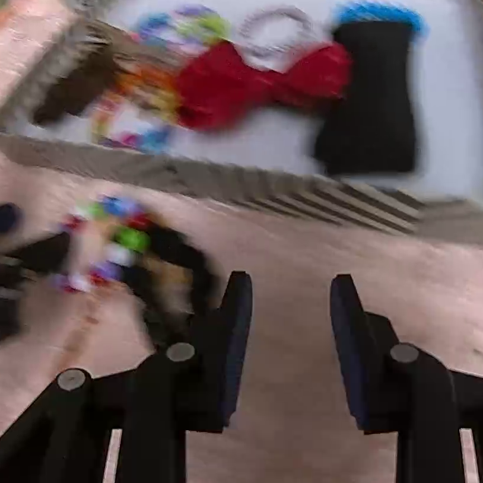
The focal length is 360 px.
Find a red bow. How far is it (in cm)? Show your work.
Pixel: (218, 88)
Edges: (177, 94), (349, 55)
Apparent size = sqrt((349 - 177)^2 + (94 - 55)^2) = 176 px
True size ≈ 9.0 cm
Depth = focal length * true size / apparent size = 360 * 9.0 / 176 = 18.4 cm
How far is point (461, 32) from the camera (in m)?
0.219
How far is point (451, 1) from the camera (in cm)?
24.1
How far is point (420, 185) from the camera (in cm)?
15.8
